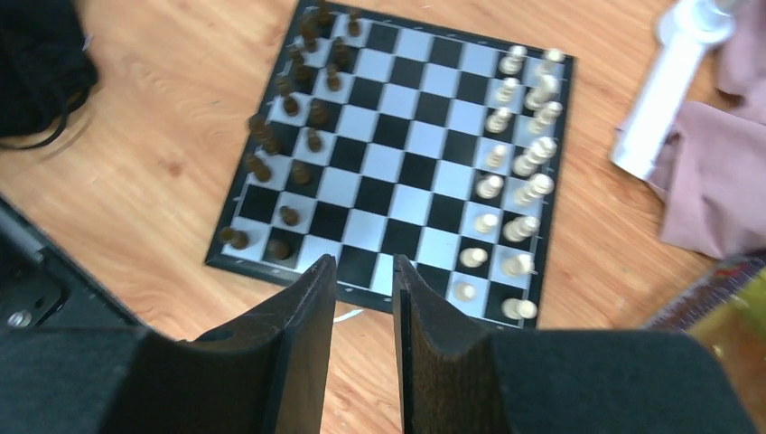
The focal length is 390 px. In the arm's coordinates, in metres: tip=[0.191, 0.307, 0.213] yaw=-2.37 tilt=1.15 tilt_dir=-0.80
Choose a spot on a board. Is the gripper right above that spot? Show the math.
Board: pixel (387, 203)
Going straight down, the gripper lands at: (369, 299)
Offset right in the picture ≈ 0.014 m
Offset up in the picture ≈ 0.081 m
Picture right, in the arm's axes = (cos(yaw), sin(yaw)) = (cos(-2.37), sin(-2.37)) = (-0.717, -0.697)
Picture up, in the arm's axes = (-sin(yaw), cos(yaw)) = (0.697, -0.717)
Move = offset right * picture right + offset up * picture up = 0.014 * (-0.717, -0.697) + 0.081 * (0.697, -0.717) = (0.046, -0.068) m
Target = tip + move = (0.191, 0.307) + (0.046, -0.068) = (0.237, 0.239) m
Distance to move = sqrt(0.046^2 + (-0.068)^2) = 0.082 m
Lined up (within 0.02 m)? 0.082 >= 0.02, so no
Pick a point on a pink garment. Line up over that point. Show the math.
Pink garment: pixel (708, 175)
Going straight down, the gripper lands at: (369, 299)
Offset right in the picture ≈ 0.291 m
Offset up in the picture ≈ 0.103 m
Picture right, in the arm's axes = (cos(yaw), sin(yaw)) = (cos(-2.37), sin(-2.37)) = (-0.717, -0.697)
Picture up, in the arm's axes = (-sin(yaw), cos(yaw)) = (0.697, -0.717)
Move = offset right * picture right + offset up * picture up = 0.291 * (-0.717, -0.697) + 0.103 * (0.697, -0.717) = (-0.137, -0.277) m
Target = tip + move = (0.191, 0.307) + (-0.137, -0.277) = (0.054, 0.030) m
Distance to move = sqrt((-0.137)^2 + (-0.277)^2) = 0.309 m
Lined up before moving (within 0.02 m)? 0.309 >= 0.02, so no
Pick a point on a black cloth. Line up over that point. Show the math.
Black cloth: pixel (49, 74)
Going straight down, the gripper lands at: (369, 299)
Offset right in the picture ≈ -0.298 m
Offset up in the picture ≈ 0.199 m
Picture right, in the arm's axes = (cos(yaw), sin(yaw)) = (cos(-2.37), sin(-2.37)) = (-0.717, -0.697)
Picture up, in the arm's axes = (-sin(yaw), cos(yaw)) = (0.697, -0.717)
Move = offset right * picture right + offset up * picture up = -0.298 * (-0.717, -0.697) + 0.199 * (0.697, -0.717) = (0.352, 0.065) m
Target = tip + move = (0.191, 0.307) + (0.352, 0.065) = (0.543, 0.372) m
Distance to move = sqrt(0.352^2 + 0.065^2) = 0.358 m
Lined up before moving (within 0.02 m)? 0.358 >= 0.02, so no
